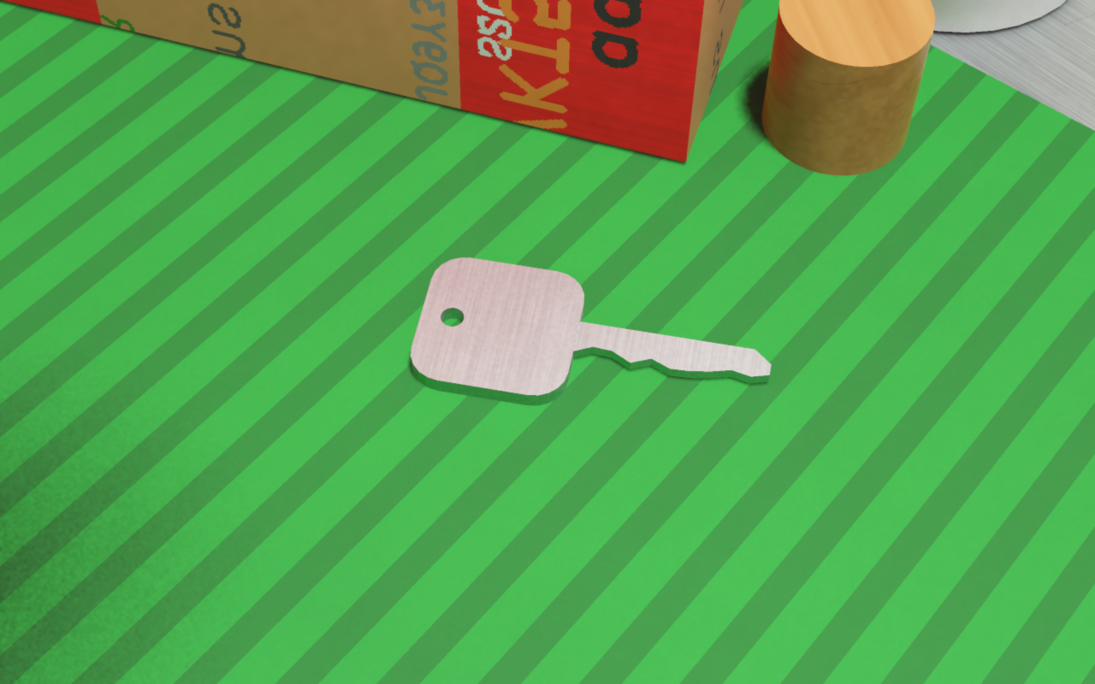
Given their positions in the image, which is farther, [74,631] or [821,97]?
[821,97]

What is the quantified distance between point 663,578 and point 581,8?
9.9 centimetres

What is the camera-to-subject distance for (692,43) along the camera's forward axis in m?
0.310

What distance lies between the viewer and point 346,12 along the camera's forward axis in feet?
1.081

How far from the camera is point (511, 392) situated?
29.9 cm

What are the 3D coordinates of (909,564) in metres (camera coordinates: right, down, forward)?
(0.057, 0.035, 0.284)

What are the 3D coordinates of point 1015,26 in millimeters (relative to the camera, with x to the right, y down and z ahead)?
(92, -62, 359)

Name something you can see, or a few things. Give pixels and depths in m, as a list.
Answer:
- cylinder (845,80): 0.314 m

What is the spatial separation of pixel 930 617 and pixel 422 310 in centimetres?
9.8

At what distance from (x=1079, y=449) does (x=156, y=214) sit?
0.164 meters

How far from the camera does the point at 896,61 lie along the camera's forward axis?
0.312 m

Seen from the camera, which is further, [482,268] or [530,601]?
[482,268]

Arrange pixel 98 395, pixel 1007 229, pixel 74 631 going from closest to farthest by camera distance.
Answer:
pixel 74 631 → pixel 98 395 → pixel 1007 229

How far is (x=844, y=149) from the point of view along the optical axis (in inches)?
12.89

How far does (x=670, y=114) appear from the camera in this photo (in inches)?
12.78

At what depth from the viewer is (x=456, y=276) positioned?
31.4 cm

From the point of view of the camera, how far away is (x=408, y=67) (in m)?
0.336

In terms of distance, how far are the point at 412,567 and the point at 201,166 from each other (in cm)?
9.3
